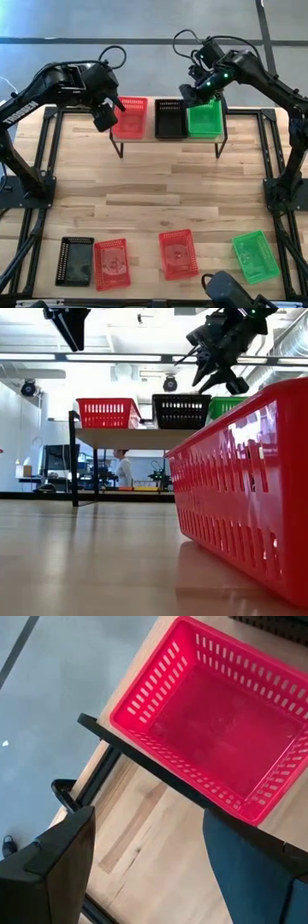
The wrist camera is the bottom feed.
gripper has to go right for the red basket located at (x=229, y=717)? Yes or no?

yes

Check the wrist cam and decide if the hand goes up or down to aim at the red basket located at (x=229, y=717).

Up, in the camera frame.

What is the projected distance from the fingertips to the red basket located at (x=229, y=717) along the approach direction in m?

0.175 meters in the pointing direction.

